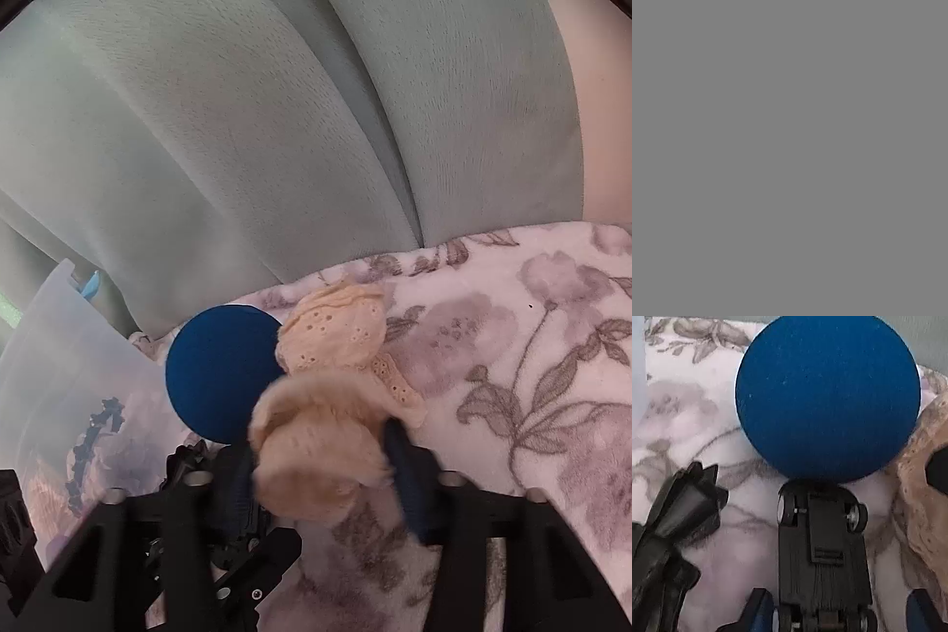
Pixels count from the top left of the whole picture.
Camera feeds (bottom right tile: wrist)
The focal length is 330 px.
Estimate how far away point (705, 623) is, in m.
0.118
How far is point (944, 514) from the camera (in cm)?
13.2
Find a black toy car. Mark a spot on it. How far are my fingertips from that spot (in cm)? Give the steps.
Where the fingertips would meet: pixel (836, 597), depth ≈ 13.1 cm
Black toy car: pixel (824, 573), depth ≈ 12.7 cm
Forward = object depth - fingertip depth = 12.7 - 13.1 = -0.4 cm
Right of the fingertips ≈ -0.4 cm
Down from the fingertips ≈ -1.1 cm
Total distance = sqrt(forward^2 + right^2 + down^2) = sqrt((-0.4)^2 + (-0.4)^2 + (-1.1)^2) = 1.2 cm
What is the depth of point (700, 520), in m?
0.119
